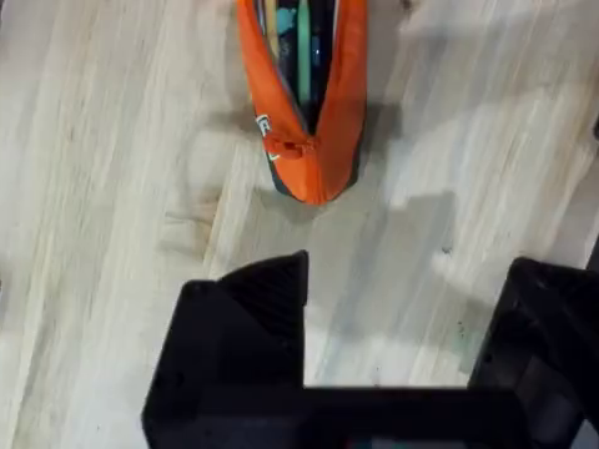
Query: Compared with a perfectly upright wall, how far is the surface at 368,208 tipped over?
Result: 90°
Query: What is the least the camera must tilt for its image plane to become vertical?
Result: 82°
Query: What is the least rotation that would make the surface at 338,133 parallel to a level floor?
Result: 59°
